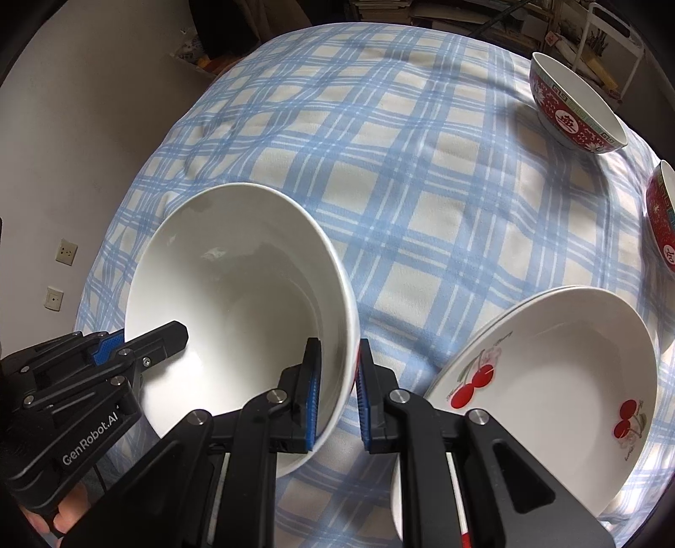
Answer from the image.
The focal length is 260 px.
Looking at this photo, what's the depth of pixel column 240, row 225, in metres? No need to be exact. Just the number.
0.12
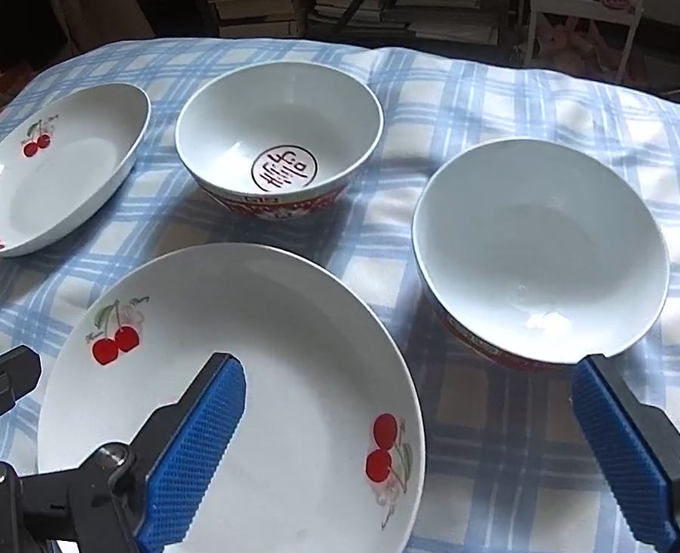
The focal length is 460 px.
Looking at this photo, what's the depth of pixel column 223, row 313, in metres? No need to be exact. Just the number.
0.23
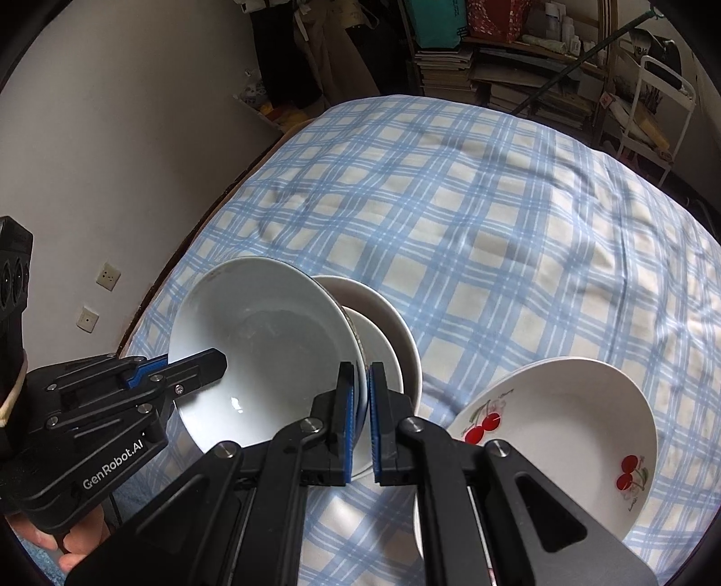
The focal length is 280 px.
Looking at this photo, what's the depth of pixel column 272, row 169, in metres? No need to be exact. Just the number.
0.39
